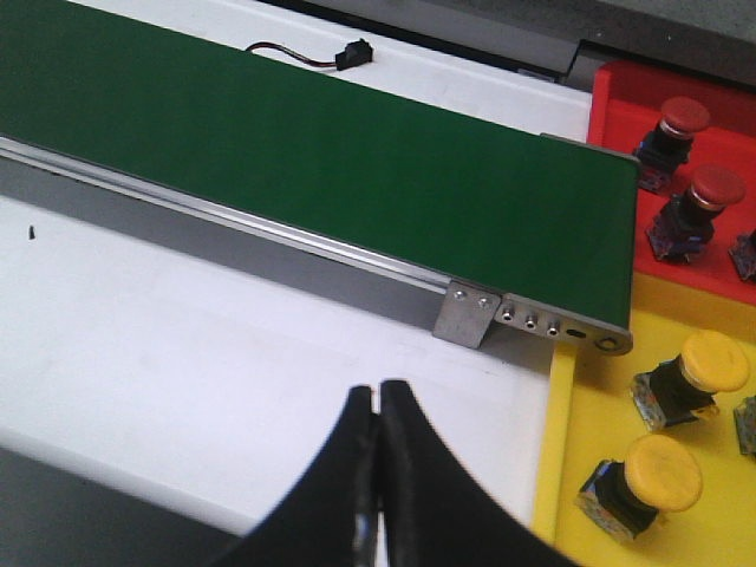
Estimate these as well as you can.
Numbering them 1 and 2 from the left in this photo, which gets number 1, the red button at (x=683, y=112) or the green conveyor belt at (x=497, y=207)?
The green conveyor belt.

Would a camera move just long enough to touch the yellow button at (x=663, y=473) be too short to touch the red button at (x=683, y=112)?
Yes.

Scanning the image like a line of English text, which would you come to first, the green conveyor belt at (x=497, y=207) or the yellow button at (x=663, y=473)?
The green conveyor belt.

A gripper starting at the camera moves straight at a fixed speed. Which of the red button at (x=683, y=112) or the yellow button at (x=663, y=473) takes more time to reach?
The red button.

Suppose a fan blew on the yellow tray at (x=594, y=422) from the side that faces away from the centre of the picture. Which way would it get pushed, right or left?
Left.

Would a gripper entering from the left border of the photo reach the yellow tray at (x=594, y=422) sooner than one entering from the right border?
No.

